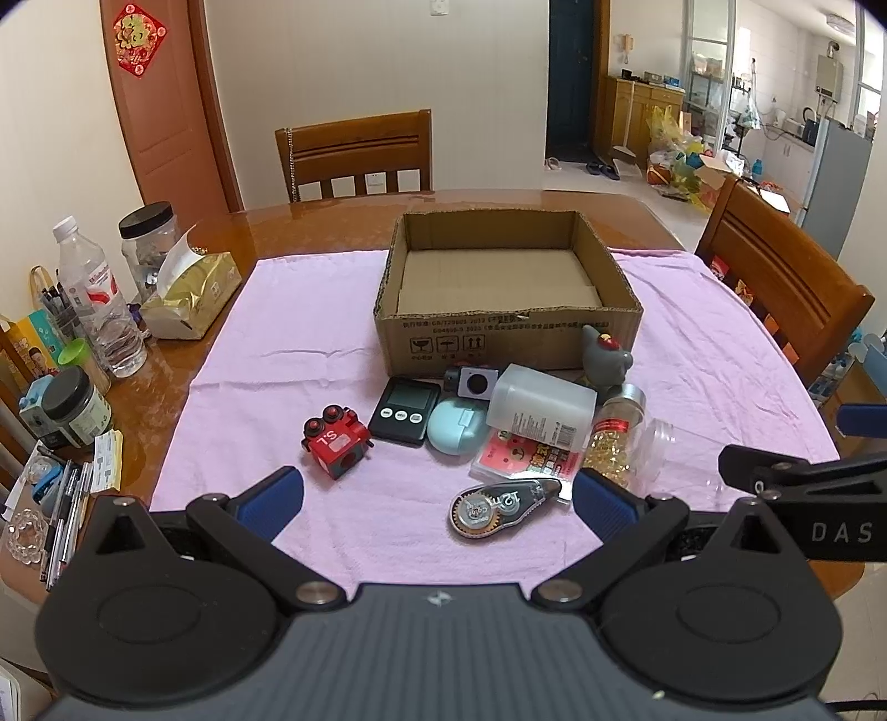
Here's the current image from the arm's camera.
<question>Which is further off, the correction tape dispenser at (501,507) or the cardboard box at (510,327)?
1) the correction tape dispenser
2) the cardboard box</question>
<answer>2</answer>
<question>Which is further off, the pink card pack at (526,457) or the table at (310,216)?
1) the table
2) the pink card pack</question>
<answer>1</answer>
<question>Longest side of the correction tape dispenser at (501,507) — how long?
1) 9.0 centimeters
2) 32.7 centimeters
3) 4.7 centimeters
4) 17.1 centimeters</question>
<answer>1</answer>
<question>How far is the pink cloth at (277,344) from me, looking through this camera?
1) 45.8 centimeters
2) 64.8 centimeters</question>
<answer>1</answer>
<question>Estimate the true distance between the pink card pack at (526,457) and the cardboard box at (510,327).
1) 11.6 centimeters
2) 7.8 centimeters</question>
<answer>1</answer>
